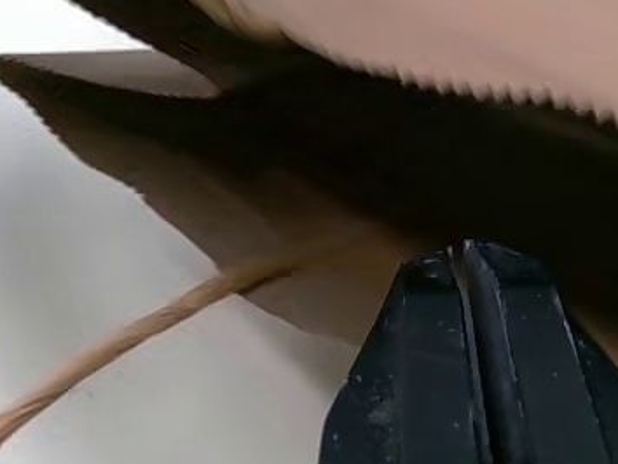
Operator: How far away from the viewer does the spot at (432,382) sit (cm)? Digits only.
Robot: 6.5
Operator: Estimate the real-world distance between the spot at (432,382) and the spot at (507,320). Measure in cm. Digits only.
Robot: 1.1
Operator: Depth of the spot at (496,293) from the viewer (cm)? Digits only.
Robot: 7.3
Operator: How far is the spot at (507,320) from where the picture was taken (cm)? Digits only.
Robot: 6.9
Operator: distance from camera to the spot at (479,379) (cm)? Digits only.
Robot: 6.7
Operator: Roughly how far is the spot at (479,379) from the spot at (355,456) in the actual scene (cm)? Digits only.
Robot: 1.5
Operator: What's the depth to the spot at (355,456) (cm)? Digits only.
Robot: 6.1
